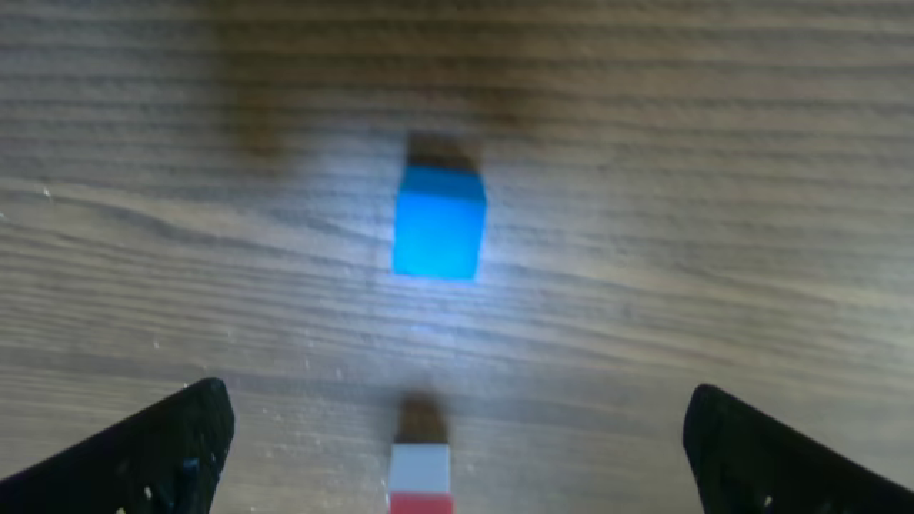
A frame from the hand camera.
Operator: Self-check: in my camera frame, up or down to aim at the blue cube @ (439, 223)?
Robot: Needs to go up.
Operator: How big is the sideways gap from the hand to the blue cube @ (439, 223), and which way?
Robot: From here, 0.6 cm to the left.
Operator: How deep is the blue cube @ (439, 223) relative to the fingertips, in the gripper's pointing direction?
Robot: 5.5 cm ahead.
